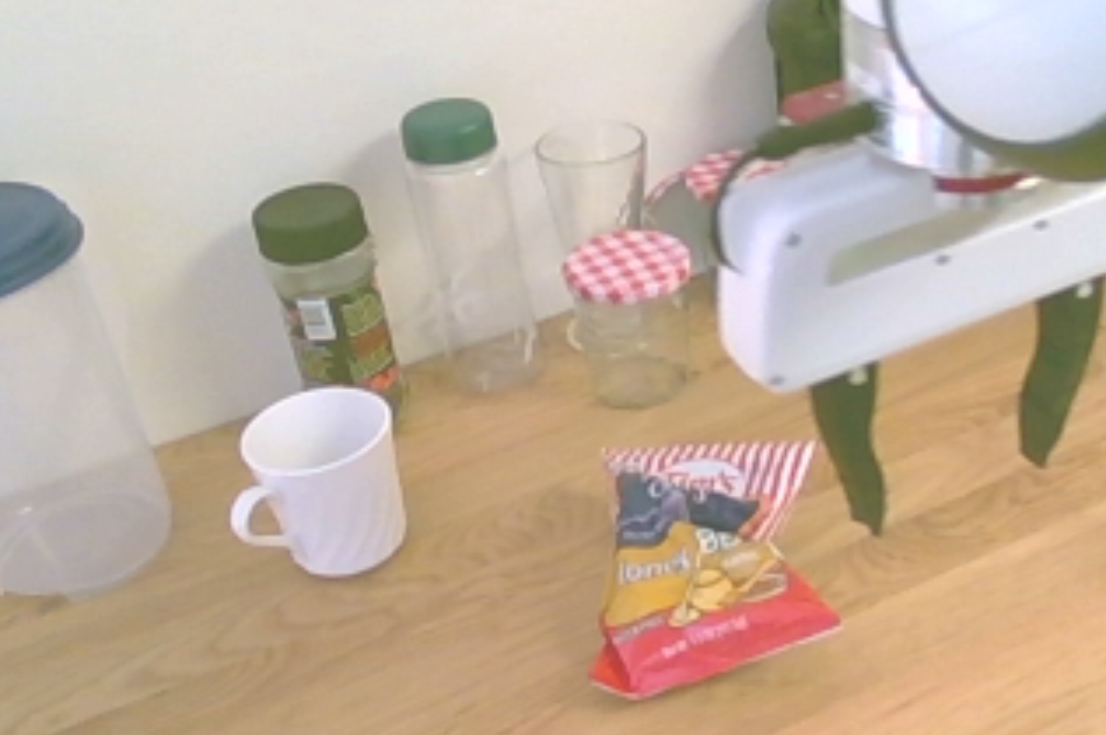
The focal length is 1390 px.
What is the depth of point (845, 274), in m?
0.497
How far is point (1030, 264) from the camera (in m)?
0.534
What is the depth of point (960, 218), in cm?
50.9
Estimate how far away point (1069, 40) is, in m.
0.316
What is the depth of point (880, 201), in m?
0.485
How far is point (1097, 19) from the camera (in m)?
0.310
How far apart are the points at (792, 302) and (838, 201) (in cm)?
3.9
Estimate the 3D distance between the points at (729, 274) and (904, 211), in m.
0.066
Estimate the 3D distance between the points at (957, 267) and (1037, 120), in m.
0.185
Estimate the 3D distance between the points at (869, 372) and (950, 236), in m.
0.062
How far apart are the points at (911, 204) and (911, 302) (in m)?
0.041
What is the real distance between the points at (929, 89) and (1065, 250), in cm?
20.5
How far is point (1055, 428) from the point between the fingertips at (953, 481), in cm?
5.0
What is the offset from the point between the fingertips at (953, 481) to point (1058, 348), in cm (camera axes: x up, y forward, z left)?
5.6, -3.4, -3.8
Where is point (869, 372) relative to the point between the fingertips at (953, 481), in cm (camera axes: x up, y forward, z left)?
4.3, -7.5, 4.5
